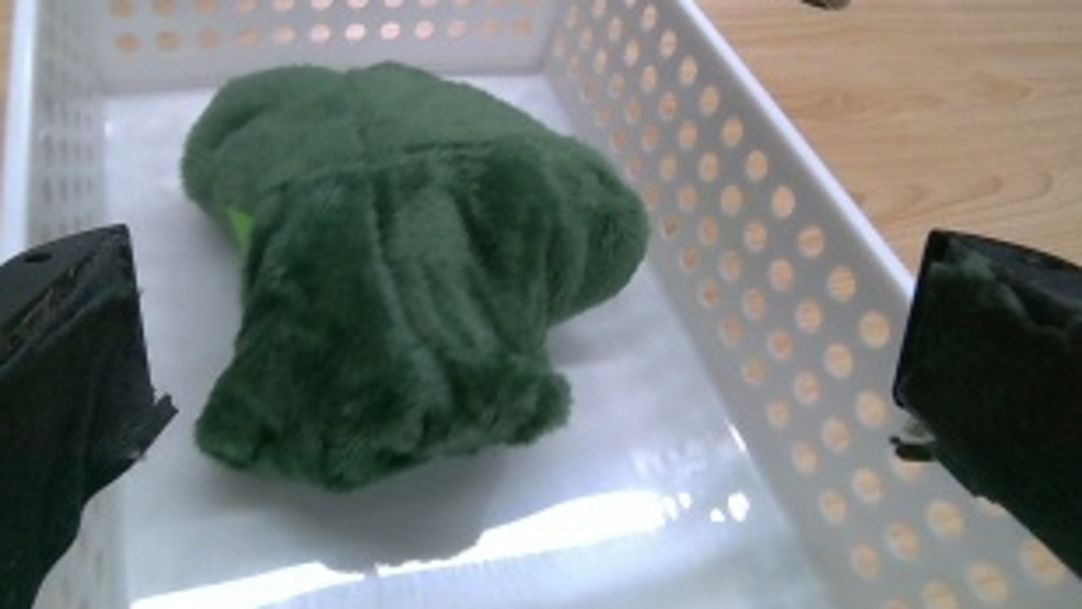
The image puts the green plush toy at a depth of 18.7 cm.
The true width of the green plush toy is 11.6 cm.
